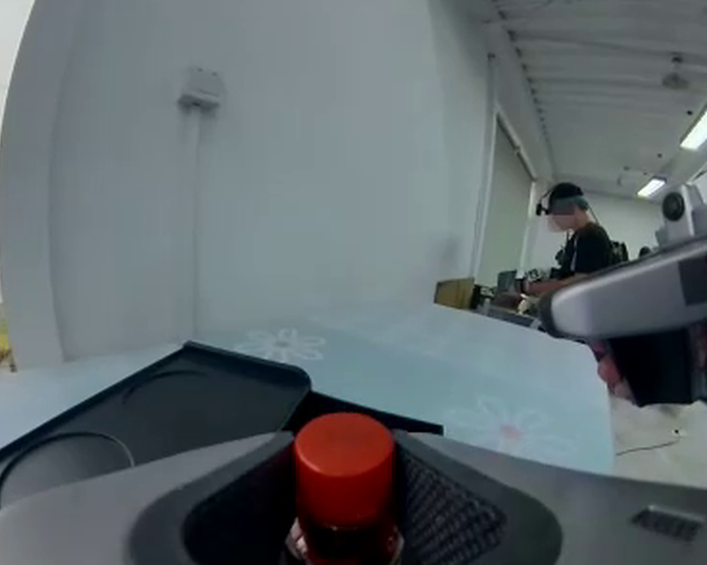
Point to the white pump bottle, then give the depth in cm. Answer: Not found.
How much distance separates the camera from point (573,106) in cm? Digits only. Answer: 254.2
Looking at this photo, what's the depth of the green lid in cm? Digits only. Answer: Not in the image.
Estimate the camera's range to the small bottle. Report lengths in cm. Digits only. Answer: 7.3
